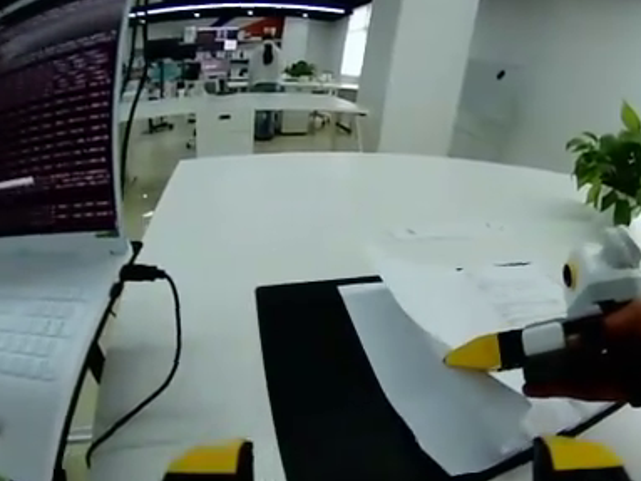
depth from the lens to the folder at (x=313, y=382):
33.2 centimeters
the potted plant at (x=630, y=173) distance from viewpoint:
67.8 centimeters
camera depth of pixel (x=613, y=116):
187.9 centimeters
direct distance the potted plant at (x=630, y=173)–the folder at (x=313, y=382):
97.1 centimeters
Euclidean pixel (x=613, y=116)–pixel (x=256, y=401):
295.5 centimeters
